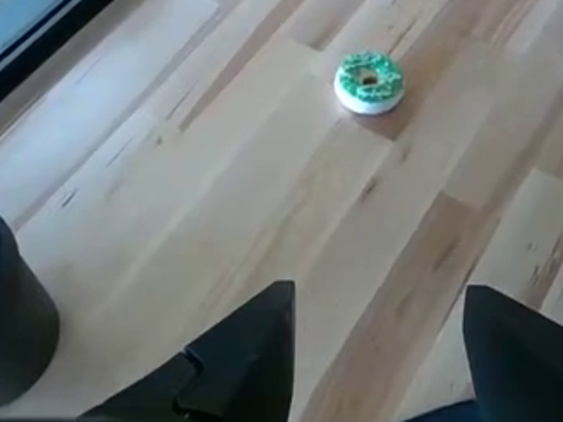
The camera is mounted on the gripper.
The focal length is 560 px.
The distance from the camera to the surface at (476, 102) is 40 cm.
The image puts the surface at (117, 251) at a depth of 37 cm.
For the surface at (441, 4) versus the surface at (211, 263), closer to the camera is the surface at (211, 263).
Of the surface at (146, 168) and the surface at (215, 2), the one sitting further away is the surface at (215, 2).
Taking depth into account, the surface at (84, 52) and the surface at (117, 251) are 18 cm apart.
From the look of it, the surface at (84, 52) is 46 cm from the camera.
